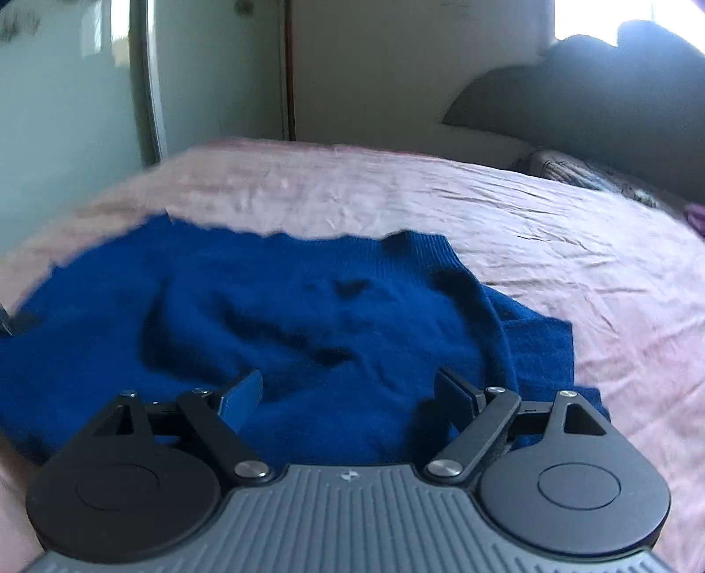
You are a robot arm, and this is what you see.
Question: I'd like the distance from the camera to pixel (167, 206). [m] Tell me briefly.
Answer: Measured from the camera, pixel (167, 206) is 0.390 m away.

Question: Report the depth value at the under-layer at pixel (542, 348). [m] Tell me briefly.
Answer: Looking through the camera, the under-layer at pixel (542, 348) is about 0.179 m away.

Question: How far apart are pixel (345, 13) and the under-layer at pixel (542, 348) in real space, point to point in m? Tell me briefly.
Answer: The Euclidean distance from pixel (345, 13) to the under-layer at pixel (542, 348) measures 1.575 m.

